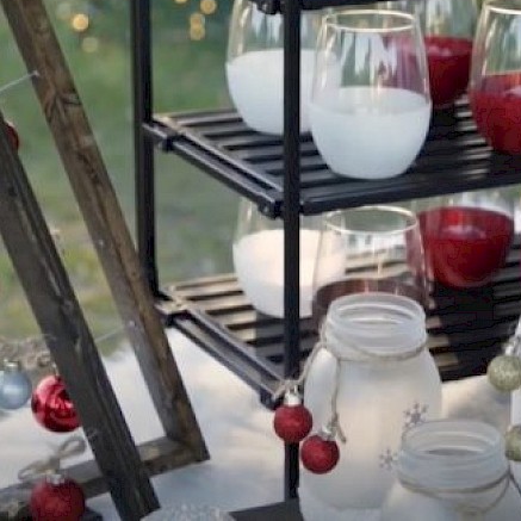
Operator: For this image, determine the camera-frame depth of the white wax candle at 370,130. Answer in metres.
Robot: approximately 1.86 m
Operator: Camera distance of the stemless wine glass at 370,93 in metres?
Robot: approximately 1.88 m
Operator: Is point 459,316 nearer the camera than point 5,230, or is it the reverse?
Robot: point 5,230
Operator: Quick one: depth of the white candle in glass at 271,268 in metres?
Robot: approximately 2.00 m
